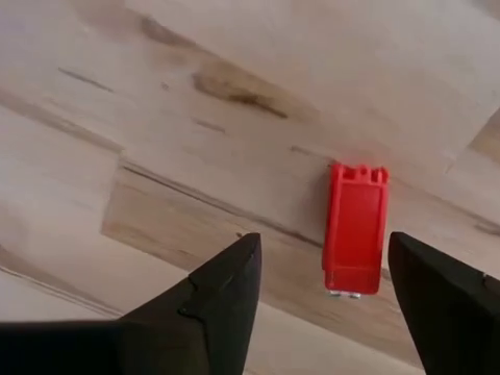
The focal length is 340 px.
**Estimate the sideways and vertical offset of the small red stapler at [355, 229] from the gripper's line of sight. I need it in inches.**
The sideways and vertical offset from the gripper's axis to the small red stapler at [355, 229] is 0.3 inches right and 0.1 inches up.

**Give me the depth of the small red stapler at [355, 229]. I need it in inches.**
The small red stapler at [355, 229] lies at roughly 4.4 inches from the camera.

